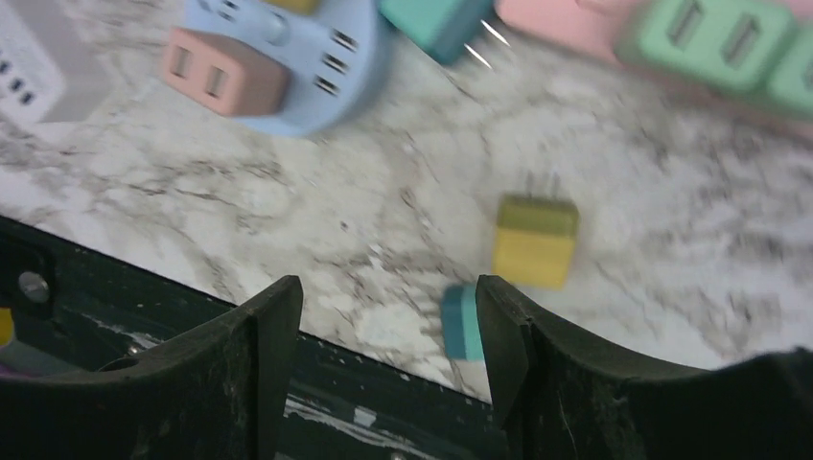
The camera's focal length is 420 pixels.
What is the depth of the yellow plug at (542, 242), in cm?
21.0
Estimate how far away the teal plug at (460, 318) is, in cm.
24.6
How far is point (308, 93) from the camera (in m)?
0.216
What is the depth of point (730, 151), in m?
0.204
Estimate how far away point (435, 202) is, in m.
0.249
